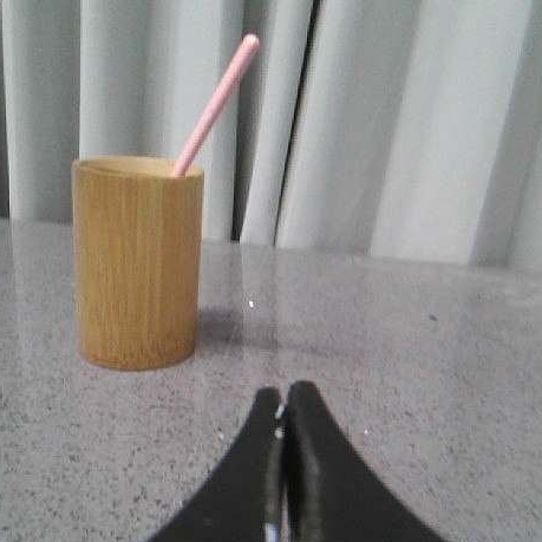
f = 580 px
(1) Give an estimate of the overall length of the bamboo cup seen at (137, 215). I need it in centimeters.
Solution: 14.7
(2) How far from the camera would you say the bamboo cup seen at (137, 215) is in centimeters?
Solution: 33.9
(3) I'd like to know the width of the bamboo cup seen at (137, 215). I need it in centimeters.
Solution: 7.5
